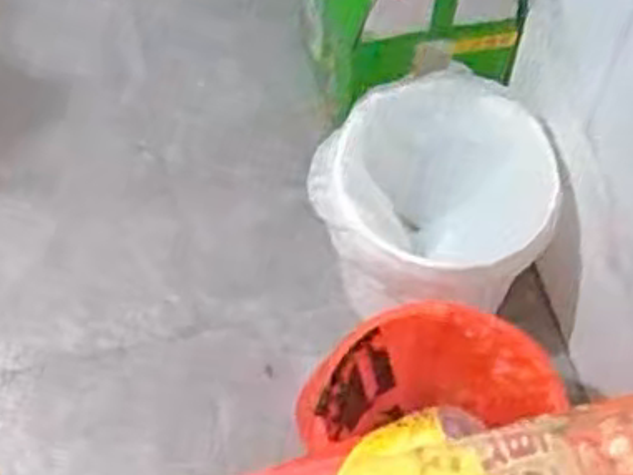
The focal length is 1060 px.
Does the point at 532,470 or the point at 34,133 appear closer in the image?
the point at 532,470

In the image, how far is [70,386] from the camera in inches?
54.75

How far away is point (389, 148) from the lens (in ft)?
4.54

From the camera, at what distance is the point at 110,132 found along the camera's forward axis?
1.58 m

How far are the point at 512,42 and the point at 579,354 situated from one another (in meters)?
0.38

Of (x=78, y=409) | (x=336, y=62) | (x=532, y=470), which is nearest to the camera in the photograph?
(x=532, y=470)

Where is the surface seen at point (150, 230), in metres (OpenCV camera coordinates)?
(-0.239, -0.011, 1.529)

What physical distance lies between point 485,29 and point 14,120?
73.5 centimetres

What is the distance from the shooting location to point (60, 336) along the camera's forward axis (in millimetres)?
1446

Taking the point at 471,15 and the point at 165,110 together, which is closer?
the point at 471,15

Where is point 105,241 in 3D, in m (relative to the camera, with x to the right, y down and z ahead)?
(-0.302, 0.006, 1.522)

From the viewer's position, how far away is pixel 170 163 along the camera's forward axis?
5.159ft

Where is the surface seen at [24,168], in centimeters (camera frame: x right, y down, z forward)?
(-43.1, -10.1, 157.6)

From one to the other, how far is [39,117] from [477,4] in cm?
70.2

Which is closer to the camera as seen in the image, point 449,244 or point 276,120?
point 449,244

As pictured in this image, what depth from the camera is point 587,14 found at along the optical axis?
3.927ft

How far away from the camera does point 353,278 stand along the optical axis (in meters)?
1.42

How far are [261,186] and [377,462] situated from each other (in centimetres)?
92.5

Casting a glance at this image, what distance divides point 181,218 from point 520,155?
505mm

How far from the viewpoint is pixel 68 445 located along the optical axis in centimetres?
134.8

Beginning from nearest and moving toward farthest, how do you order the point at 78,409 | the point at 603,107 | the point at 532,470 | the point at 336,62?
the point at 532,470
the point at 603,107
the point at 78,409
the point at 336,62

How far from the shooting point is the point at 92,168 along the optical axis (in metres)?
1.57
